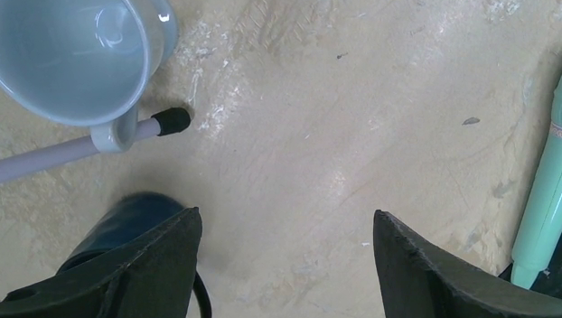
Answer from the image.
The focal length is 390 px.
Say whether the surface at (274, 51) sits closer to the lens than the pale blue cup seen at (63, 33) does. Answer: no
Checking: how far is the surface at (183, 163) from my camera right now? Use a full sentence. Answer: From where the picture was taken, the surface at (183, 163) is about 13.2 inches away.
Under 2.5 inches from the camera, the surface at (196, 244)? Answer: no
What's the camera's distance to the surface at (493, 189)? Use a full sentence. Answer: From the viewpoint of this photo, the surface at (493, 189) is 13.4 inches away.
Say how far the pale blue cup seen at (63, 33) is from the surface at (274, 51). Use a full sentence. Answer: The direct distance between the pale blue cup seen at (63, 33) and the surface at (274, 51) works out to 5.4 inches.
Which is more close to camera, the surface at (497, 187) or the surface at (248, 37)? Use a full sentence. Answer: Of the two, the surface at (497, 187) and the surface at (248, 37), the one nearest the camera is the surface at (248, 37).
